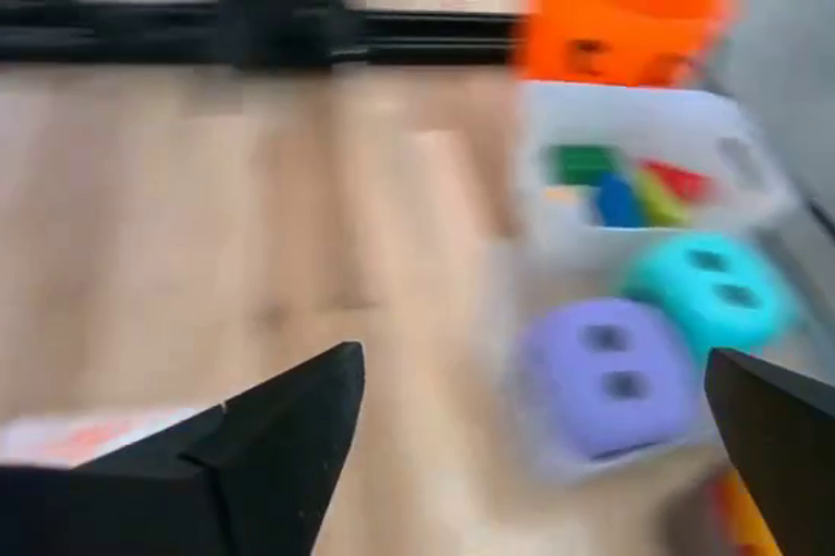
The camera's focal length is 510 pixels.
<question>I'm curious how long the green brick is. Measure in inches. Leave out the unit.</question>
<answer>2.2</answer>
<question>Tell me how far into the scene the green brick sits, measured from the camera. Measure in inches. Leave out the unit.</question>
<answer>17.4</answer>
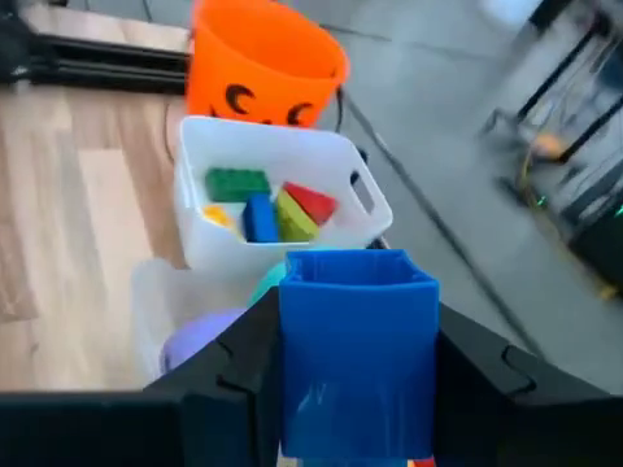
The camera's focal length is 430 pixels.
<question>Tell me how far into the scene the studded blue brick at x=258, y=213 sits, measured from the camera. Measure in inches. Leave out the unit.</question>
<answer>16.5</answer>
